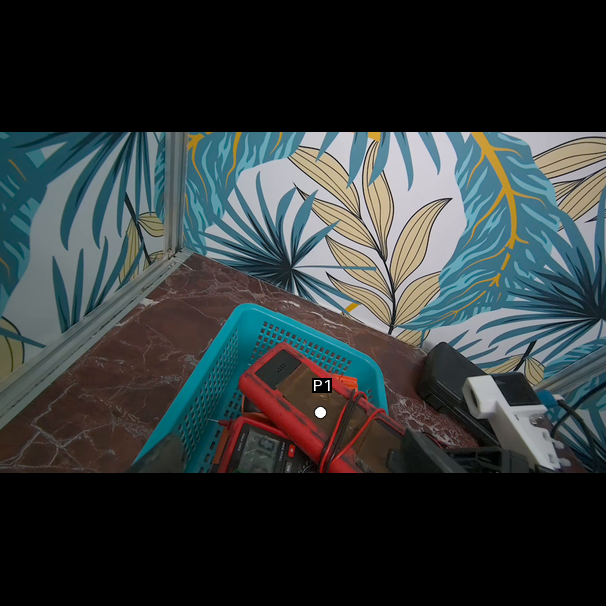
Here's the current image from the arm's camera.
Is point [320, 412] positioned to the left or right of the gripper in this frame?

Right.

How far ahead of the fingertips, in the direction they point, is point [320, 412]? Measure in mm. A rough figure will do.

112 mm.

